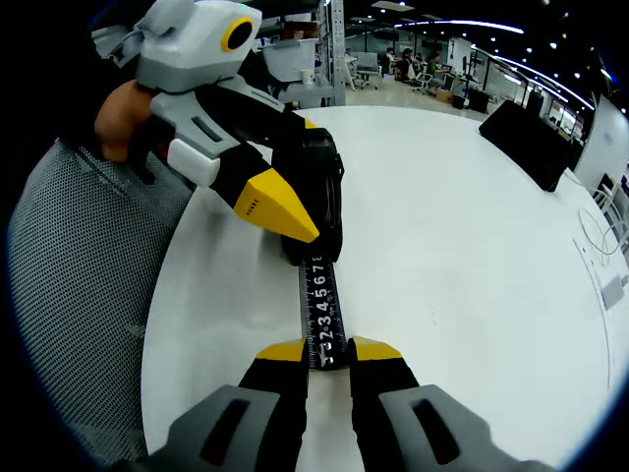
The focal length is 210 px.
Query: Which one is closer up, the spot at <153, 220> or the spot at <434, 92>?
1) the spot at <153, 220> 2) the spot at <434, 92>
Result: 1) the spot at <153, 220>
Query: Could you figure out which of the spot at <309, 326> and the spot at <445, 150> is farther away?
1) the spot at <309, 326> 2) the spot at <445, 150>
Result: 2) the spot at <445, 150>
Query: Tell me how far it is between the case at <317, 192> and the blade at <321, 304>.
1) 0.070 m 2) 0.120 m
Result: 1) 0.070 m
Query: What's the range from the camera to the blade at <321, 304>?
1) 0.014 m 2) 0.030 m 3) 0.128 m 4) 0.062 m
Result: 3) 0.128 m
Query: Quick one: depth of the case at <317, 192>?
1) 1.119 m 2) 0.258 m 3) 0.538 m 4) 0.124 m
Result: 4) 0.124 m
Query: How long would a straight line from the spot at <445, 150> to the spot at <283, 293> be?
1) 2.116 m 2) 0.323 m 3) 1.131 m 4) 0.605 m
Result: 2) 0.323 m
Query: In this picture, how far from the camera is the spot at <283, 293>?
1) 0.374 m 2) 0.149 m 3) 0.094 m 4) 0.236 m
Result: 2) 0.149 m
